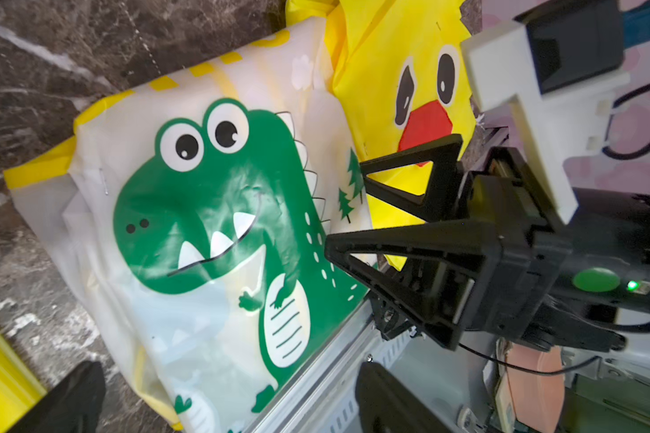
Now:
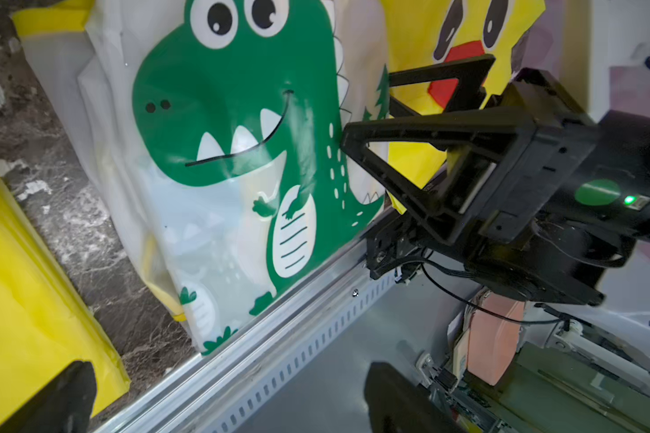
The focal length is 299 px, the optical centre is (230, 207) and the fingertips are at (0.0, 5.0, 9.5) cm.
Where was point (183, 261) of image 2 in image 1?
[174, 368]
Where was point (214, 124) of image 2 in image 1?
[191, 233]
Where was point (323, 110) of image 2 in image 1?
[296, 203]
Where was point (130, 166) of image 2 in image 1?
[113, 285]
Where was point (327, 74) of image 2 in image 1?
[295, 172]
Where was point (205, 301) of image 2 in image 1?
[201, 406]
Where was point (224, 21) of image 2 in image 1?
[191, 148]
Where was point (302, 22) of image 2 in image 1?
[263, 135]
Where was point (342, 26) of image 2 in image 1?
[302, 129]
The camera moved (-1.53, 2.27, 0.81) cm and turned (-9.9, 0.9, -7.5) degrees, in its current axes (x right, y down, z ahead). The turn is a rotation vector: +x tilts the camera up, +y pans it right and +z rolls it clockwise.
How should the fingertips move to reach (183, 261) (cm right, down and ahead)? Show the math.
Match in image 1: (174, 368)
Lens distortion: small, but non-square pixels can throw off triangulation
Estimated depth ≈ 16.8 cm
Right of the camera ≈ -2.7 cm
Down from the camera ≈ 2.8 cm
Offset = (right, down, depth) - fingertips = (-2.7, 2.8, 16.8) - (0.0, 5.0, 9.5) = (-2.7, -2.2, 7.3) cm
If I closed now, would that point be between the fingertips? no
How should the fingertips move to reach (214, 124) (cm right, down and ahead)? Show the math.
Match in image 1: (191, 233)
Lens distortion: small, but non-square pixels can throw off triangulation
Estimated depth ≈ 14.6 cm
Right of the camera ≈ -0.8 cm
Down from the camera ≈ -3.8 cm
Offset = (right, down, depth) - fingertips = (-0.8, -3.8, 14.6) - (0.0, 5.0, 9.5) = (-0.8, -8.8, 5.1) cm
If I closed now, would that point be between the fingertips? no
